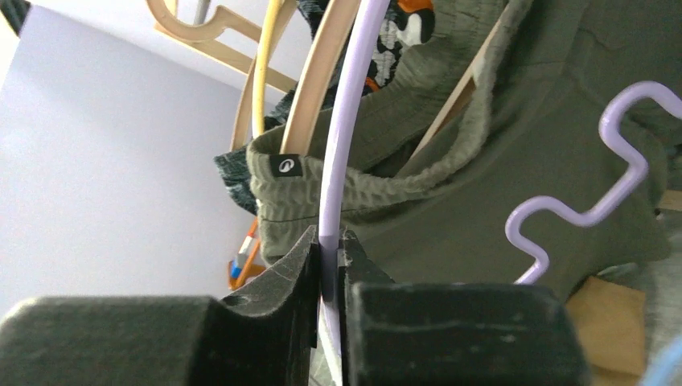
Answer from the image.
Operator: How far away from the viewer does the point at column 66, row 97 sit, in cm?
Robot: About 77.1 centimetres.
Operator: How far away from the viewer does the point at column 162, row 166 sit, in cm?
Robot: About 86.0 centimetres.
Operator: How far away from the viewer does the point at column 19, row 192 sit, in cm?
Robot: About 73.4 centimetres.
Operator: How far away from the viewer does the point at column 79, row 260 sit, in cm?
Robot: About 78.0 centimetres.
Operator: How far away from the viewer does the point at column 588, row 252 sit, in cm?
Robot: About 38.5 centimetres.
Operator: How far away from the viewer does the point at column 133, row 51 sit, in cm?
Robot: About 83.4 centimetres.
